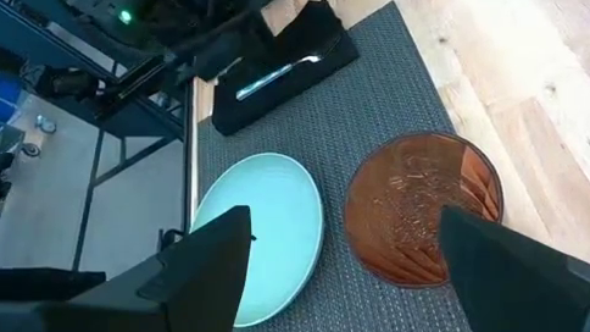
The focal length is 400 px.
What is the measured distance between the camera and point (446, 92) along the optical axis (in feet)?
1.352

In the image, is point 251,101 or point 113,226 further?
point 113,226

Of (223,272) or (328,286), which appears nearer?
(223,272)

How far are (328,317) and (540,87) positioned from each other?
29.7 centimetres

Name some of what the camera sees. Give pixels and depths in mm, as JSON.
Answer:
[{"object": "cup", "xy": [424, 209], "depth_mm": 209}]

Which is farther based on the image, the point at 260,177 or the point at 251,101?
the point at 251,101

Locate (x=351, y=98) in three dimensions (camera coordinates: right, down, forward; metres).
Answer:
(0.070, -0.084, 0.485)

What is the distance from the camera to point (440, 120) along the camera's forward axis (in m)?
0.403

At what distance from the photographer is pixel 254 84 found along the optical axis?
57.4cm

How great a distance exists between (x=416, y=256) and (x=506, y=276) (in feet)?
0.428

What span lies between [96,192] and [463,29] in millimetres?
2660

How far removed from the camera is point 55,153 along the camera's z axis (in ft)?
10.788

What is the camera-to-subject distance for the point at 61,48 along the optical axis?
1632 mm

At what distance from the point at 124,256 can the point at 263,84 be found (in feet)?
6.202

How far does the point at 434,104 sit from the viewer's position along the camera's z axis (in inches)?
16.33

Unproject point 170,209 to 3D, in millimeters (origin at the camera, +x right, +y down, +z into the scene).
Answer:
(-647, 223, 2078)

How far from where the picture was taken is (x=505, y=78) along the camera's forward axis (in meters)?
0.379

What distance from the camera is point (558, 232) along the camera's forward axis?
0.307 meters
